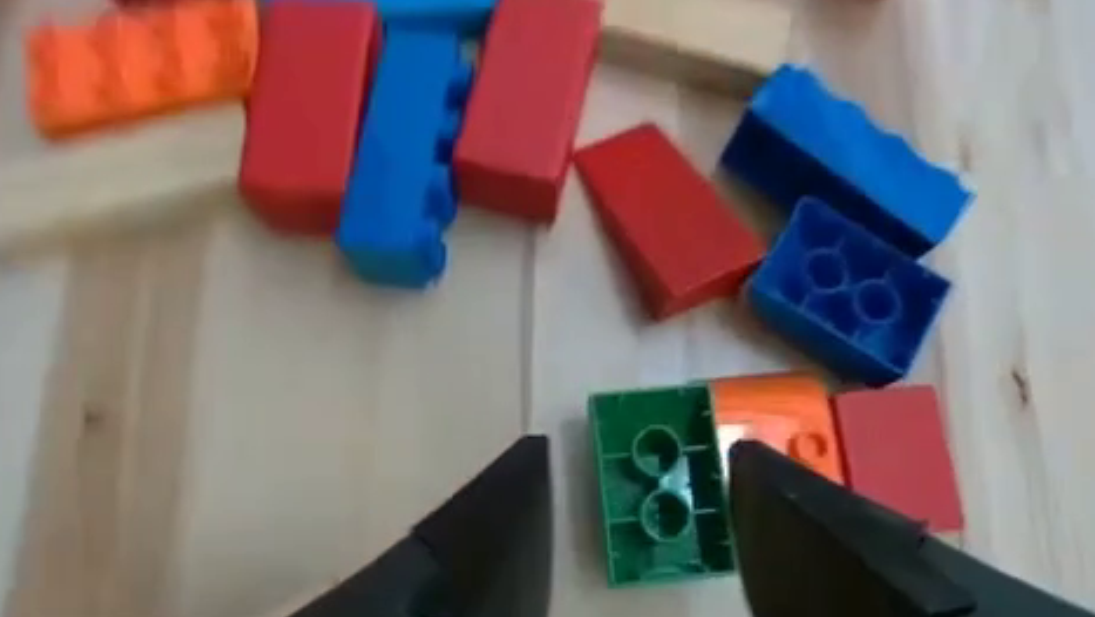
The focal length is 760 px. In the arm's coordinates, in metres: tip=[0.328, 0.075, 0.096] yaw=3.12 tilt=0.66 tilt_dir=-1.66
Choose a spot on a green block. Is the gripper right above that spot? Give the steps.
Green block: pixel (662, 484)
Going straight down, the gripper lands at: (599, 514)
Gap right in the image ≈ 0.016 m
Gap up in the image ≈ 0.007 m
Image right, in the arm's axes = (cos(yaw), sin(yaw)) = (cos(3.12), sin(3.12)) = (-1.000, 0.022)
Image up, in the arm's axes = (-sin(yaw), cos(yaw)) = (-0.022, -1.000)
Move = gap right × image right + gap up × image up = 0.016 × (-1.000, 0.022) + 0.007 × (-0.022, -1.000) = (-0.016, -0.007) m
New position = tip + move = (0.328, 0.075) + (-0.016, -0.007) = (0.312, 0.068) m
Distance to move = √((-0.016)² + (-0.007)²) = 0.017 m
Lined up (within 0.02 m)? 0.017 < 0.02, so yes
